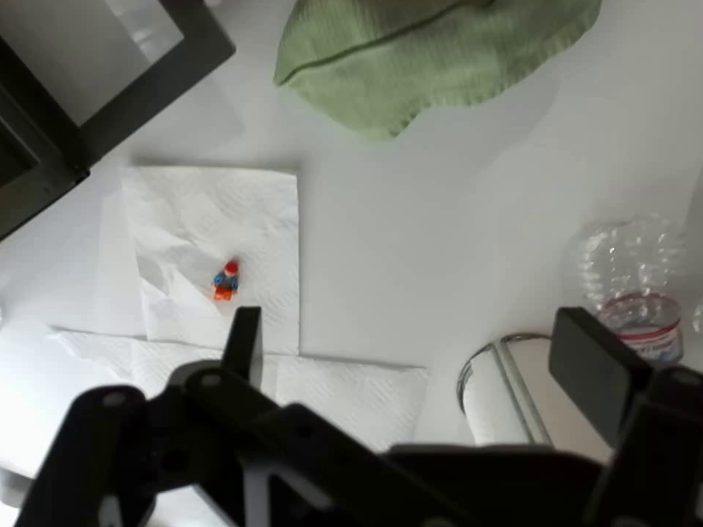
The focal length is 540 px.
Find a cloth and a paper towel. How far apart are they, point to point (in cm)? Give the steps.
Cloth: pixel (384, 57), depth ≈ 33.3 cm
Paper towel: pixel (211, 215), depth ≈ 47.7 cm
Gap in the image plane ≈ 15.7 cm
Depth gap = 47.7 − 33.3 = 14.4 cm
Distance = √(gap in the image plane² + depth gap²) = √(15.7² + 14.4²) = 21.3 cm
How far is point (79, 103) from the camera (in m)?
0.44
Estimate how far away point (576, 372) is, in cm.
14.7
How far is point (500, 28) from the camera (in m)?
0.32
